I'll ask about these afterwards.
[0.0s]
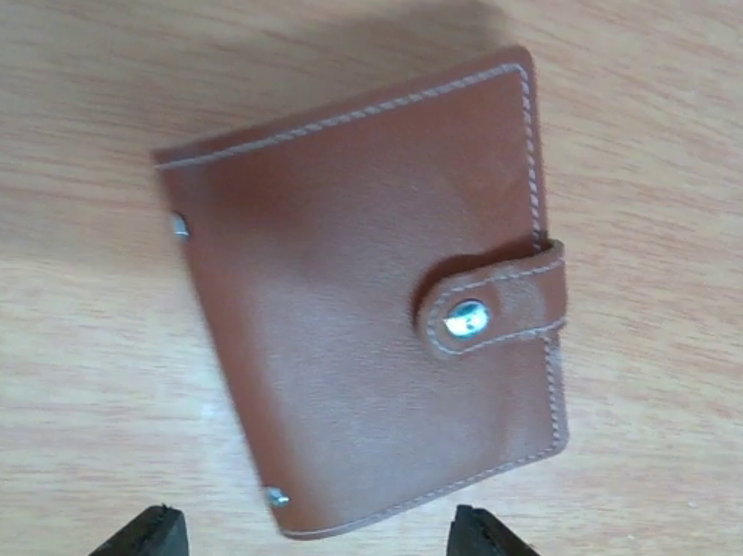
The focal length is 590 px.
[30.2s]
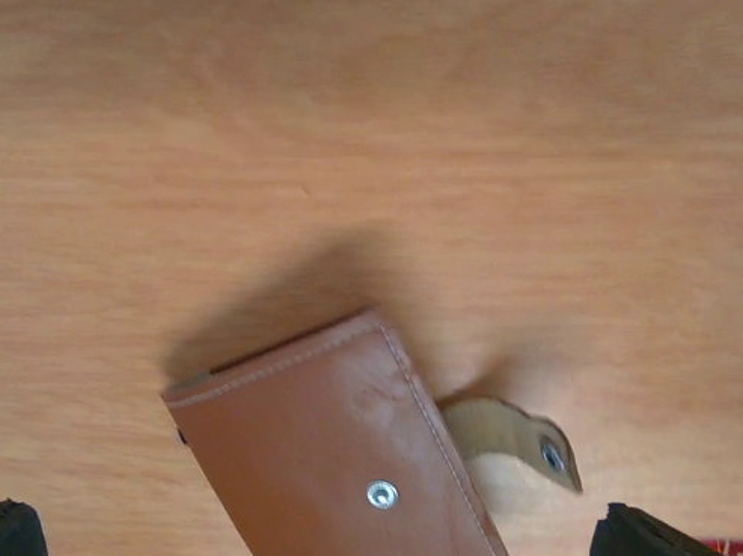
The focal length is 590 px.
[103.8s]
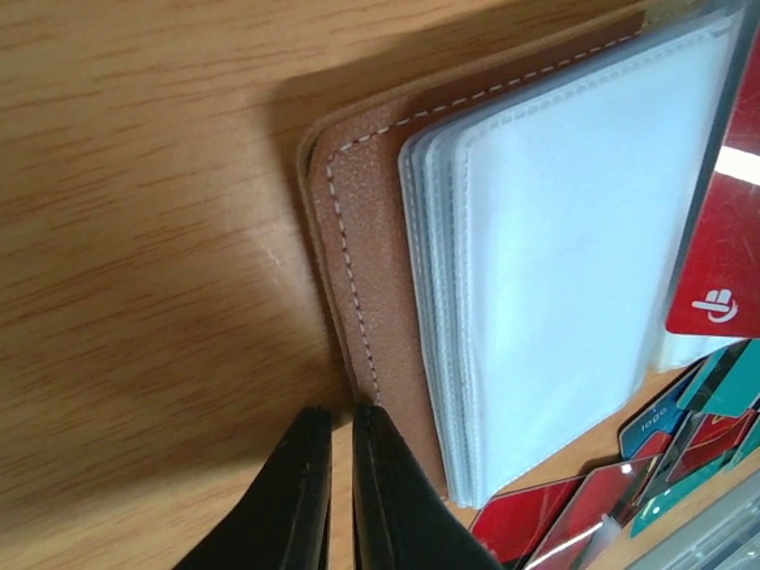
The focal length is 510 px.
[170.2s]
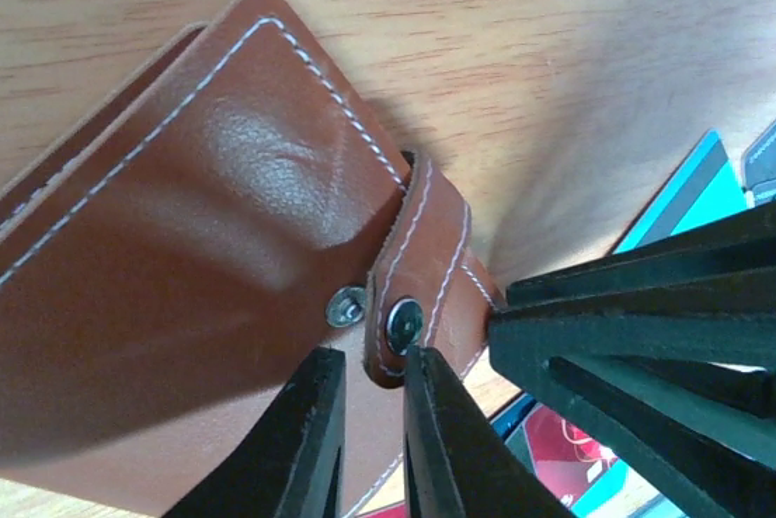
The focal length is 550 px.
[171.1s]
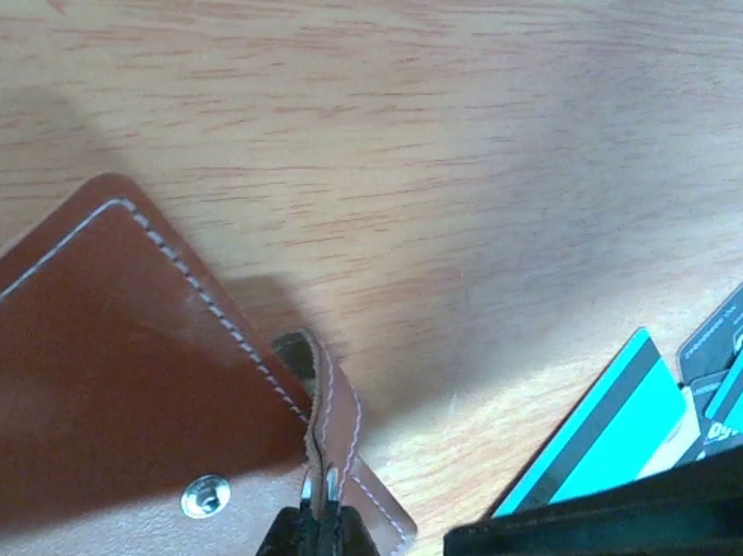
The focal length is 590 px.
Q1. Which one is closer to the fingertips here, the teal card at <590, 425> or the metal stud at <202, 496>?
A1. The metal stud

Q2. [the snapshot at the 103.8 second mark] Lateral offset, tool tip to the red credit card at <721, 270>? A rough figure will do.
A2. Right: 8 cm

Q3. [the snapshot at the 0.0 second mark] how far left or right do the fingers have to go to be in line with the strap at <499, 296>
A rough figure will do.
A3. Right: 4 cm

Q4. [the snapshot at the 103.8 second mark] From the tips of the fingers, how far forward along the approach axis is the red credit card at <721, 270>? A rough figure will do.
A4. 3 cm

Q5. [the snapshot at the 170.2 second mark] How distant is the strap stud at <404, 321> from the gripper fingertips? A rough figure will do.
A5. 1 cm

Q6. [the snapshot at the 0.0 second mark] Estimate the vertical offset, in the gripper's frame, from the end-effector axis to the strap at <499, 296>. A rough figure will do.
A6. Up: 2 cm

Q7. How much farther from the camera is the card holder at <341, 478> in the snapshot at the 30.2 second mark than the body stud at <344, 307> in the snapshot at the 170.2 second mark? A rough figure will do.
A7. 8 cm

